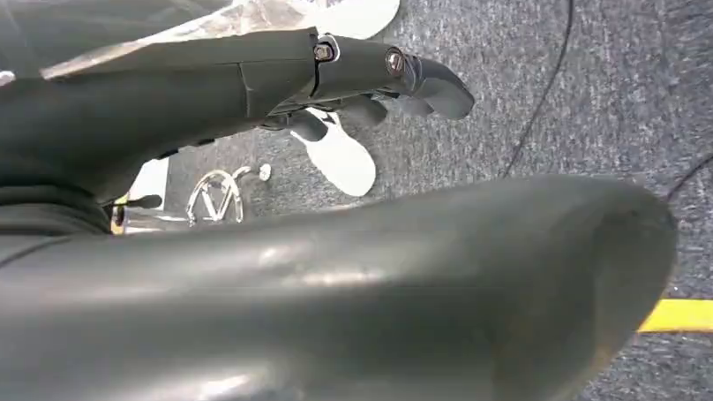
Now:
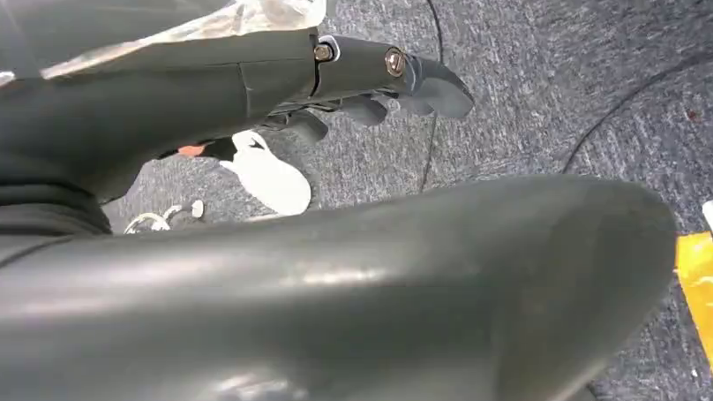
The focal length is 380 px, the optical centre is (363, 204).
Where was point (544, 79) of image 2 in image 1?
[663, 87]
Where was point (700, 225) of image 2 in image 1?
out of view
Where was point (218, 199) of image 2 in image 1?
[285, 165]
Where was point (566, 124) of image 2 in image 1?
[682, 145]
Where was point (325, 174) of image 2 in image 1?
[392, 158]
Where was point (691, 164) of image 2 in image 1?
out of view
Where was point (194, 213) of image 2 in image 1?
[261, 176]
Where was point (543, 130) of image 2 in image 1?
[649, 147]
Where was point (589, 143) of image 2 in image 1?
[708, 171]
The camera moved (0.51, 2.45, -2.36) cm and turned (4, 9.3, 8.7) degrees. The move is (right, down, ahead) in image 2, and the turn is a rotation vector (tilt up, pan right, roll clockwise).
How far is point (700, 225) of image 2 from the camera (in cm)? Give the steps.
In image 1: out of view, so can't triangulate
Estimated depth ≈ 46.7 cm
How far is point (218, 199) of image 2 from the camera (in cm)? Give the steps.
In image 1: (285, 165)
Lens distortion: small
Without the rotation = (285, 165) rotated by (-4, -9.3, -8.7) degrees = (215, 208)
Disparity in y = 208 - 199 = 9 px, too small to triangulate
Estimated depth ≈ 96.8 cm
